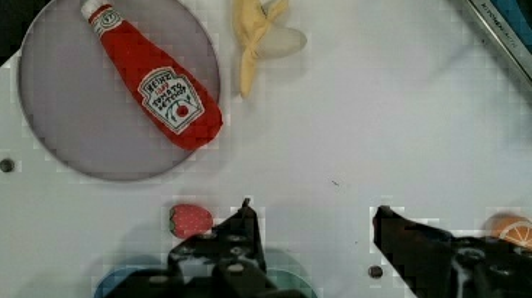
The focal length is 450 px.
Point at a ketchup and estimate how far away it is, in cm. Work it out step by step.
Position in the image: (157, 96)
Endpoints: (129, 90), (166, 53)
Size in pixels = √((166 - 129)² + (90 - 53)²) = 52 px
True size ≈ 5.8 cm
Depth = focal length × true size / size in pixels = 450 × 5.8 / 52 = 50.2 cm
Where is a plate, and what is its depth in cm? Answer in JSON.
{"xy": [63, 120], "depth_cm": 55.8}
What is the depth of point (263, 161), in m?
0.575
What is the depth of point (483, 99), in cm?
58.5
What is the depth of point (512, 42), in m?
0.544
